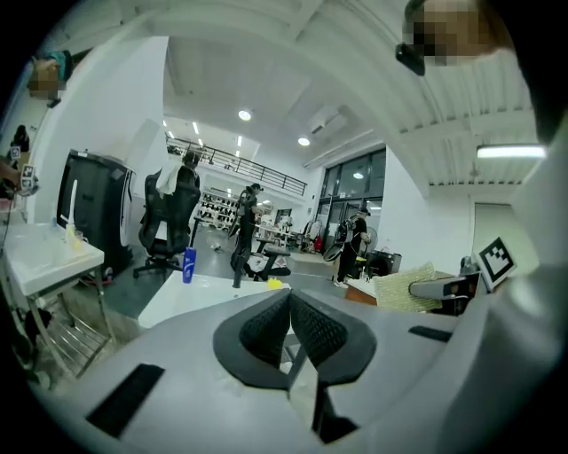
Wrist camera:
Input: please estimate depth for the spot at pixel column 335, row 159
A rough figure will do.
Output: 18 ft
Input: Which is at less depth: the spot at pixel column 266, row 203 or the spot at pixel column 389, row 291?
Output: the spot at pixel column 389, row 291
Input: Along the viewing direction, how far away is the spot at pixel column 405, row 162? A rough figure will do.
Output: 6 ft
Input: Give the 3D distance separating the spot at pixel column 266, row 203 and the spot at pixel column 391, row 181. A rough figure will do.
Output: 18 ft
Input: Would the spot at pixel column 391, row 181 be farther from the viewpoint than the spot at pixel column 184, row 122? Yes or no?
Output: no
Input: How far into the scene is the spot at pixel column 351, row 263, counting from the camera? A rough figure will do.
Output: 8 ft
